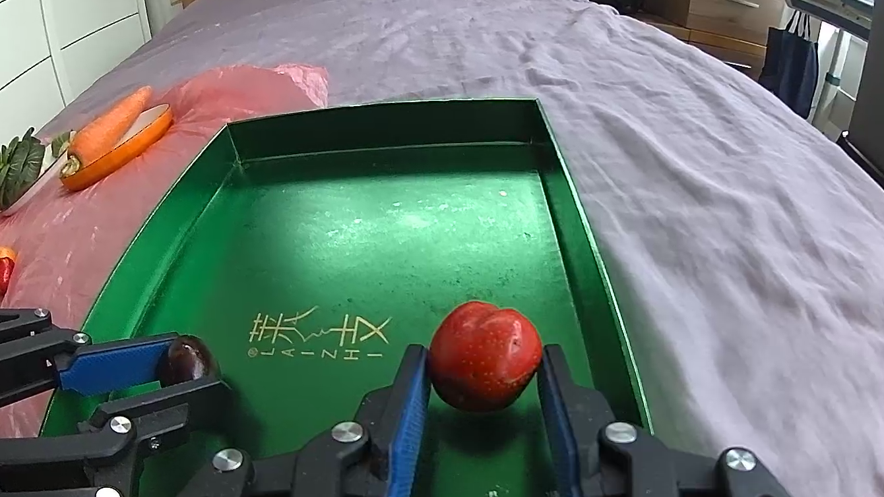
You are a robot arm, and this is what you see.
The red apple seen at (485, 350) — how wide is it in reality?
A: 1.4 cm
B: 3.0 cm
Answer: B
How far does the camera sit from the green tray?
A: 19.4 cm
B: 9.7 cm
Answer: A
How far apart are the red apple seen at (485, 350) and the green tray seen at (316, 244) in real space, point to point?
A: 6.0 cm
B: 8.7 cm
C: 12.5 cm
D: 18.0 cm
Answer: C
